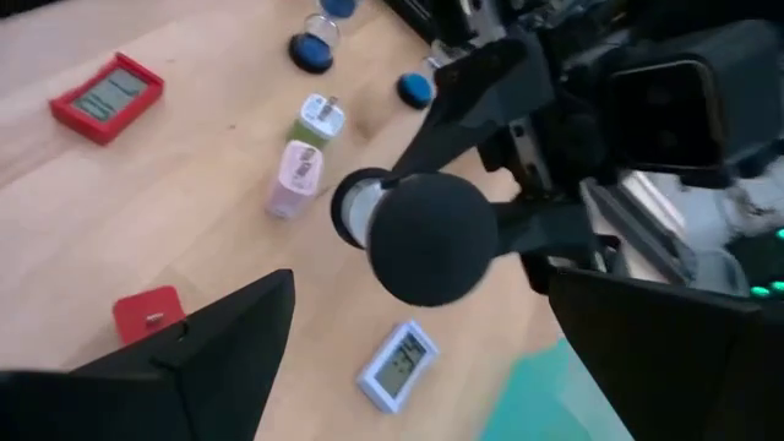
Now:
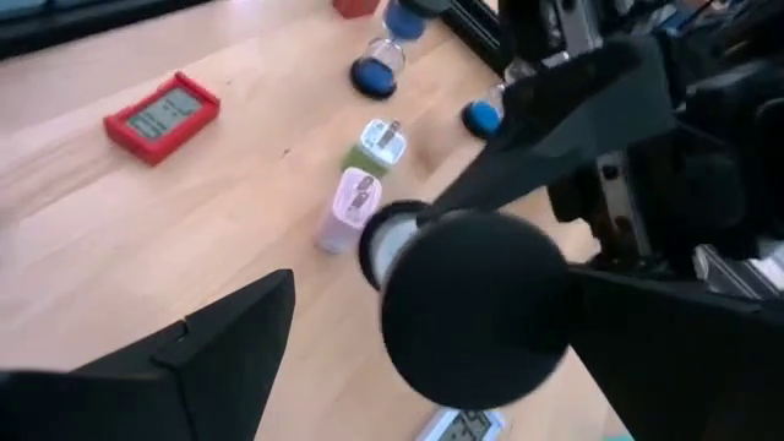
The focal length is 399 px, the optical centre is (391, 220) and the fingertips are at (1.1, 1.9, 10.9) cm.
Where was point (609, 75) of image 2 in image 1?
[507, 65]
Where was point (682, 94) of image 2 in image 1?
[561, 71]
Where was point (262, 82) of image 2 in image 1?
[204, 60]
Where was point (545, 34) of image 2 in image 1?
[463, 23]
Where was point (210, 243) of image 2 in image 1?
[167, 215]
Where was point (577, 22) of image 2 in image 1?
[483, 18]
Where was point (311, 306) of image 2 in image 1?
[267, 265]
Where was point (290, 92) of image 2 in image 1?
[232, 69]
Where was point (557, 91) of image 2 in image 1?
[475, 75]
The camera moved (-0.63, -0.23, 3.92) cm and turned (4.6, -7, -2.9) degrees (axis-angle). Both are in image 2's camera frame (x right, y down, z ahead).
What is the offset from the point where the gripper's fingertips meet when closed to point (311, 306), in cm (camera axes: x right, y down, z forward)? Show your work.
In image 1: (267, 265)
Lens distortion: small
Without the rotation = (267, 265) rotated by (-4.6, 7, 2.9) degrees = (315, 291)
Shift in y = 291 - 306 = -15 px
Pixels from centre = 291 - 220 = 71 px
Depth = (focal length * move down - pixels from centre * move ahead) / shift = (399 * (-0.23) - 71 * 3.92) / (-15) = (-91.77 - 278.32) / (-15) = -370.09 / (-15) = 24.7 cm
Right of the camera = (x - centre x) * depth / focal length = (311 - 391) * 24.7 / 399 = -5.0 cm
Down from the camera = (y - centre y) * depth / focal length = (306 - 220) * 24.7 / 399 = 5.3 cm
Offset = (right, down, depth) - fingertips = (-5.0, 5.3, 24.7) - (1.1, 1.9, 10.9) = (-6.1, 3.4, 13.8) cm
Between the fingers? no
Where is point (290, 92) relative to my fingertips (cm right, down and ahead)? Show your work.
In image 1: (232, 69)
Lens distortion: small
Without the rotation = (232, 69) rotated by (-4.6, 7, 2.9) degrees = (296, 103)
Shift in y = 103 - 92 = 11 px
Pixels from centre = 103 - 220 = -117 px
Depth = (focal length * move down - pixels from centre * move ahead) / shift = (399 * (-0.23) - (-117) * 3.92) / 11 = (-91.77 - (-458.64)) / 11 = 366.87 / 11 = 33.4 cm
Right of the camera = (x - centre x) * depth / focal length = (290 - 391) * 33.4 / 399 = -8.5 cm
Down from the camera = (y - centre y) * depth / focal length = (92 - 220) * 33.4 / 399 = -10.7 cm
Offset = (right, down, depth) - fingertips = (-8.5, -10.7, 33.4) - (1.1, 1.9, 10.9) = (-9.6, -12.6, 22.5) cm
Between the fingers? no
